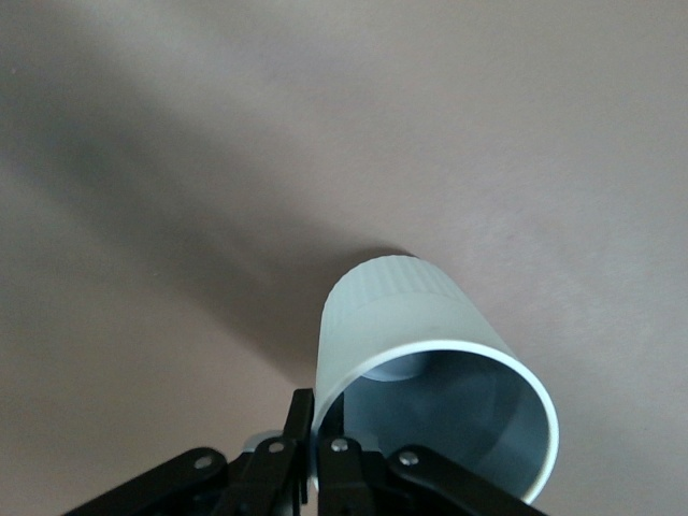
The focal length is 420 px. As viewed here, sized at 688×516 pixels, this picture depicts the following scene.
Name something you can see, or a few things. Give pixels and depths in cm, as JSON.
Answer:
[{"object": "cup", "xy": [418, 323], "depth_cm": 13.3}]

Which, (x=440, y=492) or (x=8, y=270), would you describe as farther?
(x=8, y=270)

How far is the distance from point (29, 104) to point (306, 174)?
154 mm

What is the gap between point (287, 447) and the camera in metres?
0.116

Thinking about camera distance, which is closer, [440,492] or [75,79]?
[440,492]

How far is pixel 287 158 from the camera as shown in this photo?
0.713 feet

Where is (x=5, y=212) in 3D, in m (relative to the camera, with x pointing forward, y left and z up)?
(0.230, 0.190, 0.026)

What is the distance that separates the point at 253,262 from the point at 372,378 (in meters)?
0.090

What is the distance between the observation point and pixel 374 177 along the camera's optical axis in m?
0.216

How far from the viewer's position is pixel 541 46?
0.203 metres

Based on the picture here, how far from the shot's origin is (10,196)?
228 mm

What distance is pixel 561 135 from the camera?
0.209 meters

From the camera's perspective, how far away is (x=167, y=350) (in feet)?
0.777

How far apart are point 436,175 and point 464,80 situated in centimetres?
4.9

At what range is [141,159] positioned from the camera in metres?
0.222

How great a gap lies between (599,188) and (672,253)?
0.171 ft

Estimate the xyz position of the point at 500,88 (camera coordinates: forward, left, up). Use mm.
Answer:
(207, -77, 86)
